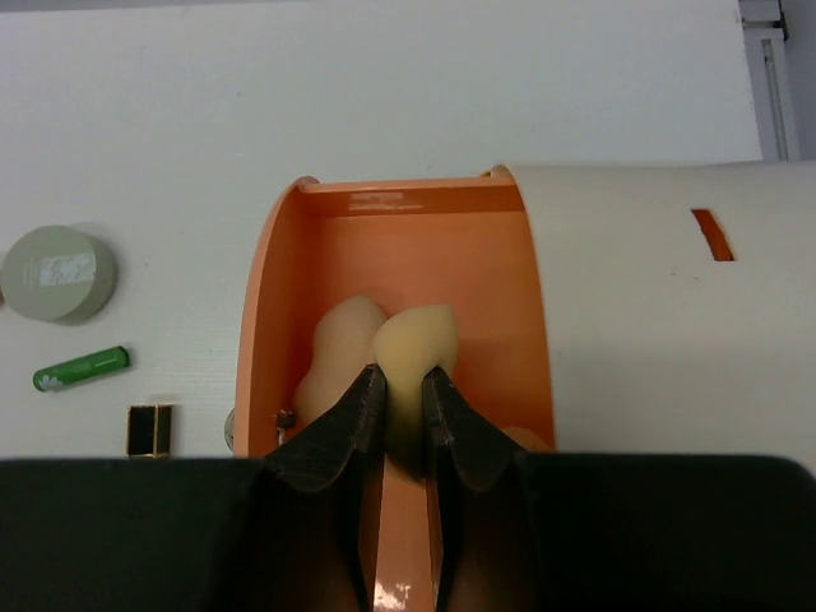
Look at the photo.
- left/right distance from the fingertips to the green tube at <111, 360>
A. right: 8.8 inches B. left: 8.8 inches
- B.
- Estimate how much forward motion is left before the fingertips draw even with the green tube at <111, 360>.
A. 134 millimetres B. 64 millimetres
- A.
